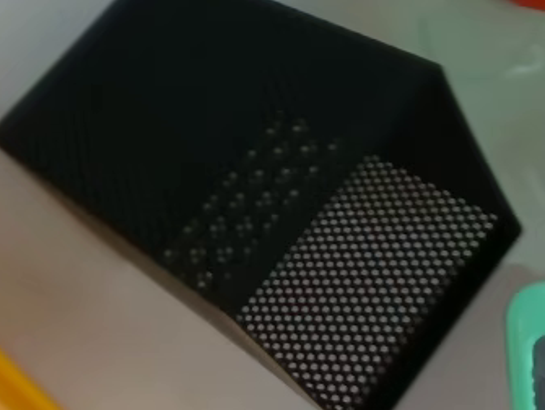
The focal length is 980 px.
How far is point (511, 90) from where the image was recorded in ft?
1.356

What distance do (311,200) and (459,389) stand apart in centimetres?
23.7

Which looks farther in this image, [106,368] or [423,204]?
[106,368]

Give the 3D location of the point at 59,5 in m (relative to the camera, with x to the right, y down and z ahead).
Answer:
(-0.058, -0.054, 0.269)

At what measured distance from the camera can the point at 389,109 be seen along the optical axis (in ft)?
0.683

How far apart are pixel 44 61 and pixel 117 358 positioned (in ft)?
0.361

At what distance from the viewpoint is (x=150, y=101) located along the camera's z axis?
0.246 metres

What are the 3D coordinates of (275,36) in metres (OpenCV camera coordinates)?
(0.001, -0.041, 0.237)

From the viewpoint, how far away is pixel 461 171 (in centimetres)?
24.9

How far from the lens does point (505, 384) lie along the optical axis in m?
0.409

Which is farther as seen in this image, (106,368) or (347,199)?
(106,368)

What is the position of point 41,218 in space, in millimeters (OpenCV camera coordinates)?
(-67, 4, 294)

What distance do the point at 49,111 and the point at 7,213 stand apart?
38 millimetres

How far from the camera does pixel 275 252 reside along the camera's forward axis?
0.202m

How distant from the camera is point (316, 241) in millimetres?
285

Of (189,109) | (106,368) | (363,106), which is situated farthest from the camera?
(106,368)

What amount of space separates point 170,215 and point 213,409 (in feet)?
0.561

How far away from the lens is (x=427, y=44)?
1.217 ft

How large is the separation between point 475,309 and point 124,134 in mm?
236

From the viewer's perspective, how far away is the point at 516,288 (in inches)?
16.90

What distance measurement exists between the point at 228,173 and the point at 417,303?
71mm

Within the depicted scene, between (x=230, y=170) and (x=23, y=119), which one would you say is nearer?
(x=230, y=170)

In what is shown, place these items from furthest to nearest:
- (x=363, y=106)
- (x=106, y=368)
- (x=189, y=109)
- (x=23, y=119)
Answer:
1. (x=106, y=368)
2. (x=23, y=119)
3. (x=189, y=109)
4. (x=363, y=106)
